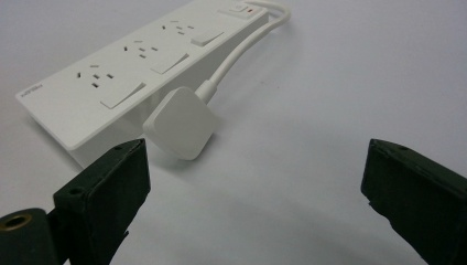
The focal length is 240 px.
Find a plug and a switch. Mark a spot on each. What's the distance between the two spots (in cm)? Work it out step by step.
Plug: pixel (178, 126), depth: about 13.8 cm
Switch: pixel (203, 39), depth: about 20.0 cm
Difference across the image: about 7.5 cm
Depth difference = 20.0 - 13.8 = 6.2 cm
Straight-line distance = sqrt(difference across the image^2 + depth difference^2) = sqrt(7.5^2 + 6.2^2) = 9.7 cm
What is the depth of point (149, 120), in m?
0.135
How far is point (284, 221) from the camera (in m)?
0.125
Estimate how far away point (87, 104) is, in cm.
16.0
